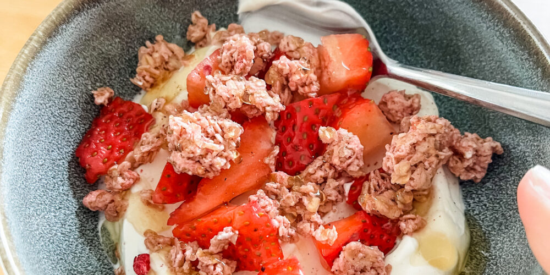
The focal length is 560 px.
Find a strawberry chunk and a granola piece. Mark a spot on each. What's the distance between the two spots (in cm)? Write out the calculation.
Strawberry chunk: at (248, 238), depth: about 14.3 cm
Granola piece: at (202, 142), depth: about 14.3 cm
Offset in the image plane: about 2.8 cm
Depth offset = 14.3 - 14.3 = 0.0 cm
Distance = sqrt(offset in the image plane^2 + depth offset^2) = sqrt(2.8^2 + 0.0^2) = 2.8 cm
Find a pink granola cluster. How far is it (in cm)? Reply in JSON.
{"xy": [436, 153], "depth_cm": 15.0}
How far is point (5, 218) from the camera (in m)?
0.132
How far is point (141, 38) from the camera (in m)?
0.172
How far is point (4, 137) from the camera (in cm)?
13.7
